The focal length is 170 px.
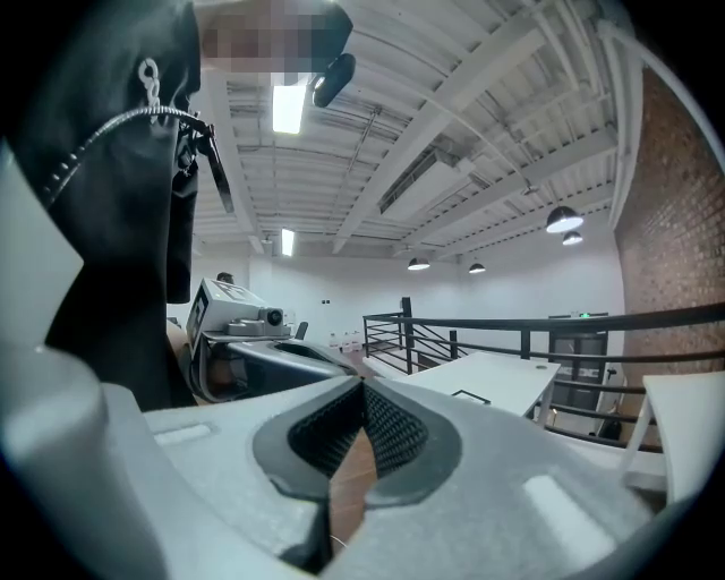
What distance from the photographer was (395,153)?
1577 millimetres

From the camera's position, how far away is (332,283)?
4369 mm

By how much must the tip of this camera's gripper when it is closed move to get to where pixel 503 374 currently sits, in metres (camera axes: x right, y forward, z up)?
(0.721, 0.575, -0.375)

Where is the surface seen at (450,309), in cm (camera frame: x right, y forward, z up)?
(300.1, 559.4, -65.2)

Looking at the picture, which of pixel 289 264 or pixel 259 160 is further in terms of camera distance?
pixel 289 264

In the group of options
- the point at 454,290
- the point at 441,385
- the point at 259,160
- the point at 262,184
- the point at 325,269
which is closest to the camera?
the point at 441,385

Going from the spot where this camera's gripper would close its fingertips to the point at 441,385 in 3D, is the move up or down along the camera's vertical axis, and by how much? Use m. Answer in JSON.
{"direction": "down", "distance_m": 0.403}

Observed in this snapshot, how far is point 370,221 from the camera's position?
11.312 ft

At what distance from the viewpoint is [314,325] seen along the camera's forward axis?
4.088m

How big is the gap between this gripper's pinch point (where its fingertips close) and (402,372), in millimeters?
2588

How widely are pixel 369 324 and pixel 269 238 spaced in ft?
9.582

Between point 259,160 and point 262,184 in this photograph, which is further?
point 262,184

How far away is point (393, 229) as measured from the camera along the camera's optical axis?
12.822 ft

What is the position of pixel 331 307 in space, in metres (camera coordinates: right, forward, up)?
(-0.849, 4.292, -0.418)

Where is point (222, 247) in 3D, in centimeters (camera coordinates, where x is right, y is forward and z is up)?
(-343.4, 336.3, 106.0)

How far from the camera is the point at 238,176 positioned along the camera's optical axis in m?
1.532

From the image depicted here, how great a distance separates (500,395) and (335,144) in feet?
8.227

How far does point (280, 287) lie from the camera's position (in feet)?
12.801

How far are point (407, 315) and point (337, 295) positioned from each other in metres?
1.847

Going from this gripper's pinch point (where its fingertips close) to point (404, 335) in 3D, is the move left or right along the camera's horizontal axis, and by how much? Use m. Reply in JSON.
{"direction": "right", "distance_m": 0.536}

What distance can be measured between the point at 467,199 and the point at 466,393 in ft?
10.761

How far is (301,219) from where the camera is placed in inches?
121.30

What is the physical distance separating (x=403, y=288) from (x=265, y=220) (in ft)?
13.105

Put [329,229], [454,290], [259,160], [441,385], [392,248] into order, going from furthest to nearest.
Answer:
[454,290] > [392,248] > [329,229] > [259,160] > [441,385]

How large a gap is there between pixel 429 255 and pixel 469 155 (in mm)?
4259

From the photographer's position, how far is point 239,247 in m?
3.518

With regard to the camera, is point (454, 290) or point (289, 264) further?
point (454, 290)
